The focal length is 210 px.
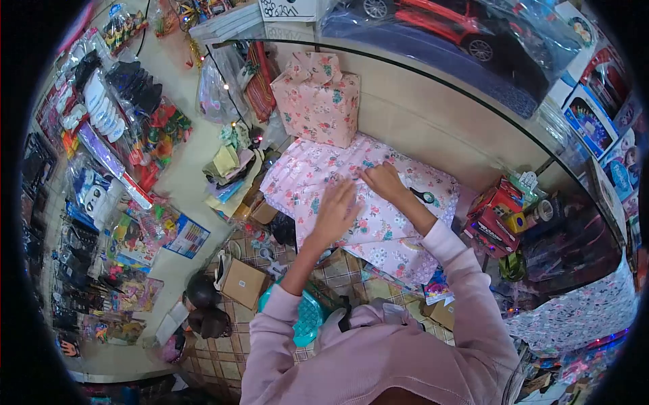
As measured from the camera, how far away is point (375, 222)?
48.1 cm

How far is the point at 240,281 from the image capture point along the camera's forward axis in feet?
3.847

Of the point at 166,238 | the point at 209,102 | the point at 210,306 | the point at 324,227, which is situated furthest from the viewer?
the point at 210,306

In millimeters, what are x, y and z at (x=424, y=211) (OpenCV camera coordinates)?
(191, 25, 435)

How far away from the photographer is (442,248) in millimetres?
371

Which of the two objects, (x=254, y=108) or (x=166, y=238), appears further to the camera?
(x=166, y=238)

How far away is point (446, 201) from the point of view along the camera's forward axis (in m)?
0.528

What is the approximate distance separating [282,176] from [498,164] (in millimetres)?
585

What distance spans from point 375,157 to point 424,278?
1.182ft

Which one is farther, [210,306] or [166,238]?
[210,306]

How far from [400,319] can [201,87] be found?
96.1cm

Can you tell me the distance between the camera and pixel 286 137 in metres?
0.684

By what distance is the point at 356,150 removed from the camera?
1.978ft

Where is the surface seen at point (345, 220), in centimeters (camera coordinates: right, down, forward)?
(1.5, 4.0, 42.6)

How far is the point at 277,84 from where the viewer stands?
1.481 feet

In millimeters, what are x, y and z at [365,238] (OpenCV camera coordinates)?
(65, 90, 488)

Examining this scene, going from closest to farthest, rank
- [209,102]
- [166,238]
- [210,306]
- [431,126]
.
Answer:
[431,126] < [209,102] < [166,238] < [210,306]

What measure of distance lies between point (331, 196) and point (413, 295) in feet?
4.031

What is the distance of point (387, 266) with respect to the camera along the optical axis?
47.6 cm

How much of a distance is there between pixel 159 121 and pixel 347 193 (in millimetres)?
740

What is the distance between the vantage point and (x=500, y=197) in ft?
1.213

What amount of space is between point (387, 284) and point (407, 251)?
38.87 inches

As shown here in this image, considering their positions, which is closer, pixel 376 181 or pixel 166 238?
pixel 376 181
